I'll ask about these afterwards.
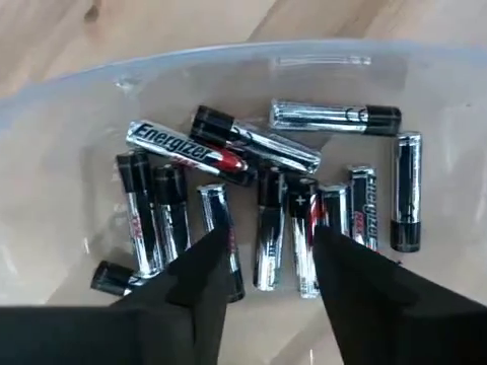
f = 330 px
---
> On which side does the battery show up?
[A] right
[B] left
[A] right
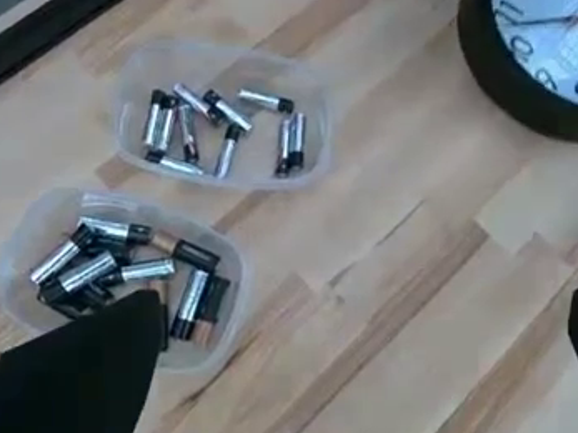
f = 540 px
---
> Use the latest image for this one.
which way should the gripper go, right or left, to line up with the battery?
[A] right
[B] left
[B] left
